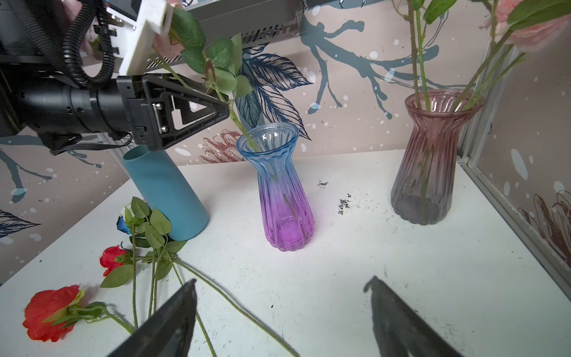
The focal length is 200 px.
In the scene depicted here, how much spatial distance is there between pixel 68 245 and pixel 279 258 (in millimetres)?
613

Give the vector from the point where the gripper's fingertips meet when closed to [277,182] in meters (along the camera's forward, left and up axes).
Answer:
(0.228, 0.011, 0.040)

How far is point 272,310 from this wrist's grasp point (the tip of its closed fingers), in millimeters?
281

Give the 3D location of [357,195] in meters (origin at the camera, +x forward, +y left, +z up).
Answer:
(0.485, -0.178, -0.046)

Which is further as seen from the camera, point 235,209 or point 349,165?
point 349,165

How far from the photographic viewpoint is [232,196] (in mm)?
583

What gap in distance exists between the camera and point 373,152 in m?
0.611

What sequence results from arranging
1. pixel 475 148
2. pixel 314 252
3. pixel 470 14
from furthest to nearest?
1. pixel 475 148
2. pixel 470 14
3. pixel 314 252

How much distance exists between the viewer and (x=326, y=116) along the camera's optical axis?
1.999 feet

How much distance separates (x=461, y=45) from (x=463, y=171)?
0.879 ft

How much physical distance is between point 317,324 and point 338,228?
0.174 meters

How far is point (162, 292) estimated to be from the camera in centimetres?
39.0

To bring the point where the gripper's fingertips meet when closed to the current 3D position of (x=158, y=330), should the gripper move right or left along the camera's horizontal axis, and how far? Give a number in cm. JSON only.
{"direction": "left", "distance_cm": 4.0}

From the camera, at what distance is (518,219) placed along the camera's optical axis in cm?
39.9

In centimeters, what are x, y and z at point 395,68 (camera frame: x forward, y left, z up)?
(50.5, -28.0, 25.2)

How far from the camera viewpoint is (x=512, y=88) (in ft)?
1.378

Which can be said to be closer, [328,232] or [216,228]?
[328,232]

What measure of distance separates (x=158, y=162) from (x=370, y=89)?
541mm

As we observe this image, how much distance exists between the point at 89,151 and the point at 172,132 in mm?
802

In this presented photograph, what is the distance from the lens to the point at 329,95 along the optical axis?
0.575 m

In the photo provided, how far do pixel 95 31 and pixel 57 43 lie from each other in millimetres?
34

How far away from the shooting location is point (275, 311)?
1.066 feet

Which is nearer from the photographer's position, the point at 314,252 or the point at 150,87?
the point at 150,87

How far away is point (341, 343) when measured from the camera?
277 mm

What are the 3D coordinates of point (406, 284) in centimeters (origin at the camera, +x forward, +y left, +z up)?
(31.7, -19.3, -16.1)

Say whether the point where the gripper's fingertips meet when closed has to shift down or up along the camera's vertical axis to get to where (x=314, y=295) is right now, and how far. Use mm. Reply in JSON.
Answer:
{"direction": "down", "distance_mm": 135}

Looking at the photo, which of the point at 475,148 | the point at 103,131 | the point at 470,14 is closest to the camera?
the point at 103,131
